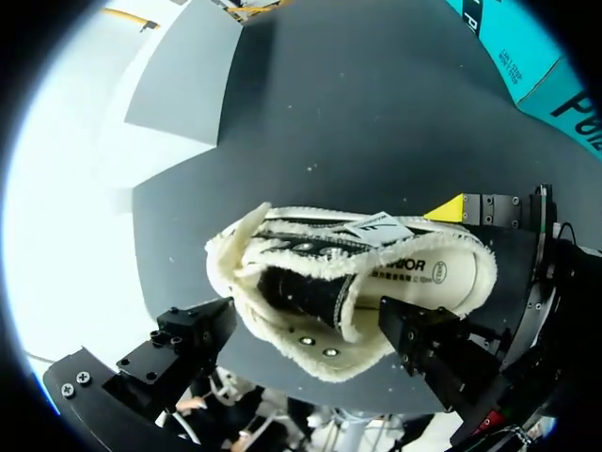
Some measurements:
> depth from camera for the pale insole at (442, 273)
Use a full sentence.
In camera coordinates, the pale insole at (442, 273) has a depth of 125 mm.
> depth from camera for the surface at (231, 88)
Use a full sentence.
In camera coordinates, the surface at (231, 88) has a depth of 217 mm.
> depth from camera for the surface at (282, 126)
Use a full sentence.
In camera coordinates, the surface at (282, 126) has a depth of 194 mm.
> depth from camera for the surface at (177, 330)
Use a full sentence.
In camera coordinates, the surface at (177, 330) has a depth of 62 mm.
